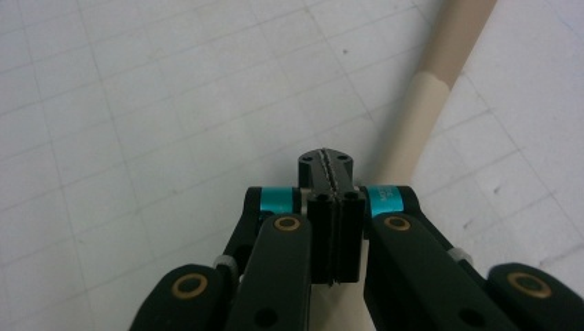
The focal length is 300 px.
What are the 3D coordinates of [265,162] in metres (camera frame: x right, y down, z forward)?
(-0.010, -0.001, 0.113)

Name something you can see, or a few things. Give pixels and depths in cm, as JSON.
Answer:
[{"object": "handle", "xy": [441, 62], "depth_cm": 12.7}]

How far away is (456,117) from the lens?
0.121m

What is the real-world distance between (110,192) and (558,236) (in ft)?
0.534

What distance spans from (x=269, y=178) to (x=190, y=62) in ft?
0.199

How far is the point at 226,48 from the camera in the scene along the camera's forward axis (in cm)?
12.8

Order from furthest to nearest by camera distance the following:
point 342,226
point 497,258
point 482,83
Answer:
1. point 482,83
2. point 497,258
3. point 342,226

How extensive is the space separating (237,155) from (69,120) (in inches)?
2.69

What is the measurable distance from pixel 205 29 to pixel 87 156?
2.81 inches

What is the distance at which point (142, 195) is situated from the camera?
109 millimetres

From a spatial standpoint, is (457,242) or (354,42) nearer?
(457,242)

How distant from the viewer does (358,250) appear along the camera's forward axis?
0.075 metres

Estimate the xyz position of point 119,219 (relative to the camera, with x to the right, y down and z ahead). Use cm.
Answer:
(-6.1, 1.9, 10.6)

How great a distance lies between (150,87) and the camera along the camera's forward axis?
0.122 meters

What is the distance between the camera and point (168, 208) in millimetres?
107

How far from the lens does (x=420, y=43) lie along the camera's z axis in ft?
0.431

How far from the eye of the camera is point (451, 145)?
11.7cm

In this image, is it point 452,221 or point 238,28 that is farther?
point 238,28
